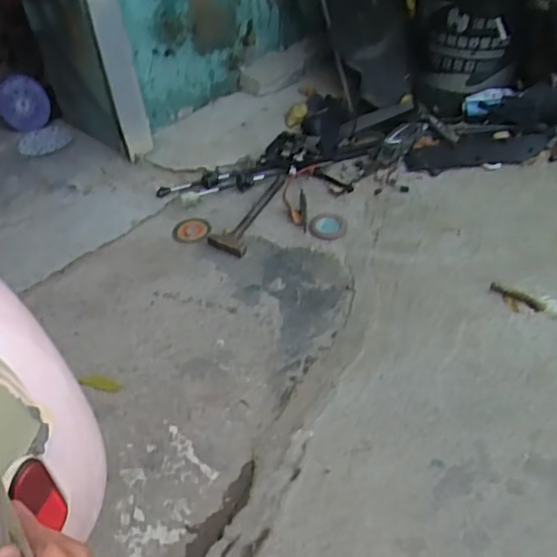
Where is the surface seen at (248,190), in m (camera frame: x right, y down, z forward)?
(-0.077, -0.224, 1.498)

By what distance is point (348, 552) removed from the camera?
0.845 metres

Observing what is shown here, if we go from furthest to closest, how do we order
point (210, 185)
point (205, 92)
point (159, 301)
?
point (205, 92) > point (210, 185) > point (159, 301)

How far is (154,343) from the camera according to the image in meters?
1.172

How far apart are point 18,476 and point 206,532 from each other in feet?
1.743

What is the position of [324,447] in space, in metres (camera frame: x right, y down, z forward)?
(0.076, 0.280, 0.976)

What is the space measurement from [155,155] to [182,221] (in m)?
0.245

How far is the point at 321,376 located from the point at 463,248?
480 millimetres

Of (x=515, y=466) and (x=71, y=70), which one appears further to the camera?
(x=71, y=70)

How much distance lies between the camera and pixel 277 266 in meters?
1.322

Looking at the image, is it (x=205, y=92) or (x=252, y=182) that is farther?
(x=205, y=92)

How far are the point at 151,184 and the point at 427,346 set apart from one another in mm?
821

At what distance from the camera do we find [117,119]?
146.8cm

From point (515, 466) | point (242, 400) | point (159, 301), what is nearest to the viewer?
point (515, 466)

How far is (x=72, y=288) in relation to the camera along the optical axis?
1.284 metres

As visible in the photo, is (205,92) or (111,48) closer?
(111,48)

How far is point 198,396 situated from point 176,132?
2.787ft

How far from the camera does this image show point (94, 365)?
3.686 ft

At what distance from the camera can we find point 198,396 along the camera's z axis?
1.076 metres

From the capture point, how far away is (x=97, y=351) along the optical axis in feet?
3.774

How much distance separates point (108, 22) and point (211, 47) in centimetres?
38.1

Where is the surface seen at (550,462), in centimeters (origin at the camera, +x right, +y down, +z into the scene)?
(42.8, 29.0, 92.8)

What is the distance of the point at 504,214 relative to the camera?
4.587 feet
